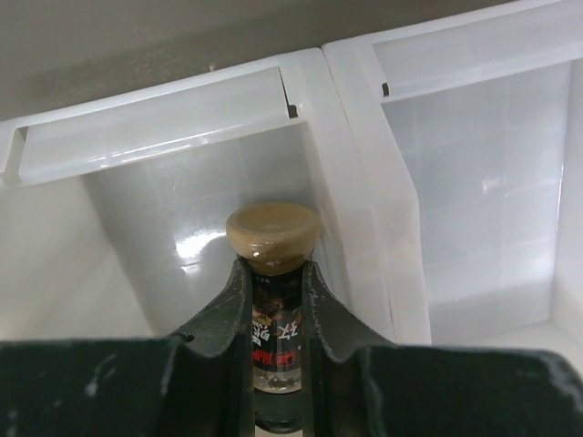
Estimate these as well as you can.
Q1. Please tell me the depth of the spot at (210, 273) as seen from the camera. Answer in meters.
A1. 0.178 meters or so.

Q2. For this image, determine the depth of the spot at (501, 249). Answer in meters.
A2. Approximately 0.187 meters.

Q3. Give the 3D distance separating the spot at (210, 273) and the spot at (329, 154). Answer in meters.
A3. Approximately 0.102 meters.

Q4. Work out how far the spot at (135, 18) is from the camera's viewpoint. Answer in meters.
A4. About 0.135 meters.

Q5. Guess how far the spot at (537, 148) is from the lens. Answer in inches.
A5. Estimated at 6.6 inches.

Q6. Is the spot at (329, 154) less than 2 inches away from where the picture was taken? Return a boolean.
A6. false

